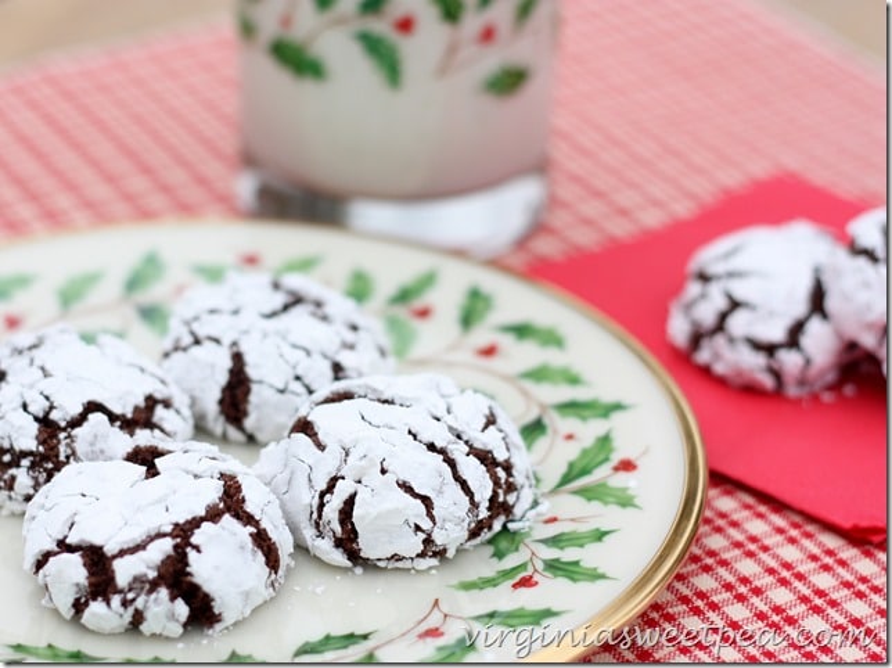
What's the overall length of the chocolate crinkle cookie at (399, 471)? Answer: approx. 5.4 centimetres
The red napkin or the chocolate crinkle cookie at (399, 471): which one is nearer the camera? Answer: the chocolate crinkle cookie
